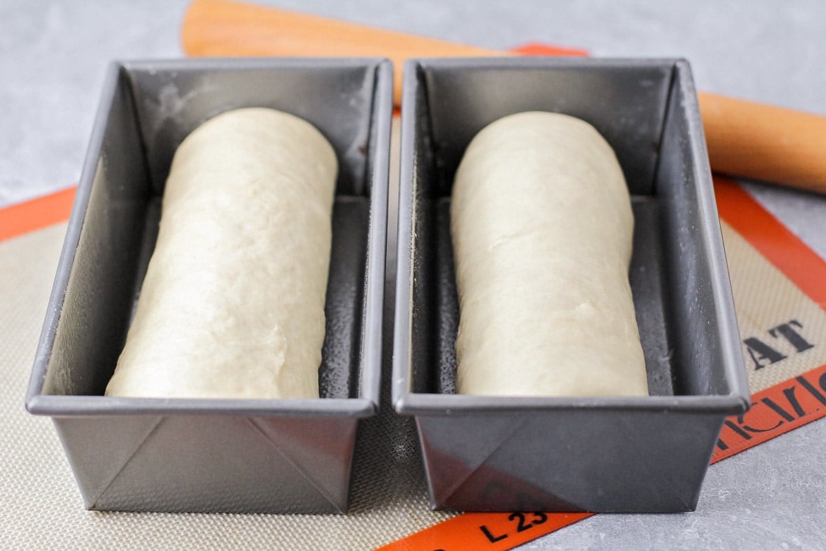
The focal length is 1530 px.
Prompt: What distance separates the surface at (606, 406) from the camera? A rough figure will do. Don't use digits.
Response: Fifty-one centimetres

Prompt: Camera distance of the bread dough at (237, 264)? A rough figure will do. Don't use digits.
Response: Fifty-nine centimetres

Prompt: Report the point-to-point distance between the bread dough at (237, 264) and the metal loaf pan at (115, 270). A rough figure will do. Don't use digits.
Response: Seven centimetres

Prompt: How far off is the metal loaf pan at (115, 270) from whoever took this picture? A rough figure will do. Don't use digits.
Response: Sixty-four centimetres

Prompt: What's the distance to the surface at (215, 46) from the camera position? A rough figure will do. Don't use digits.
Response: Seventy-six centimetres

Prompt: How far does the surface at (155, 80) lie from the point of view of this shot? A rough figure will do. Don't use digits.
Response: Sixty-six centimetres

